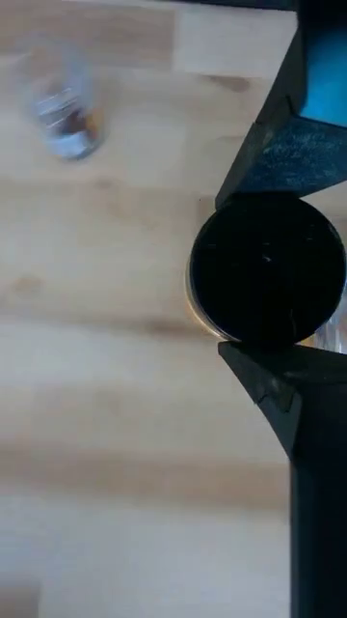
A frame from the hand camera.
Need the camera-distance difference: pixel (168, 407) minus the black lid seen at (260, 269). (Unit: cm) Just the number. 11.3
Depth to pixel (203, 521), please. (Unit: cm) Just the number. 19.8
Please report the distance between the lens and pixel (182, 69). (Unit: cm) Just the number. 21.9
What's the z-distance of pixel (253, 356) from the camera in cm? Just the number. 7.9
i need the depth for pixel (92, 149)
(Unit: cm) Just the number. 21.1
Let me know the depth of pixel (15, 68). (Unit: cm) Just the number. 21.9
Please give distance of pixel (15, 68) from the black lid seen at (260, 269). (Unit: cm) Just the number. 24.6
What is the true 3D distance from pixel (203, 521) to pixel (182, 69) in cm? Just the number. 30.7
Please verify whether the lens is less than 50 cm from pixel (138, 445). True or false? true
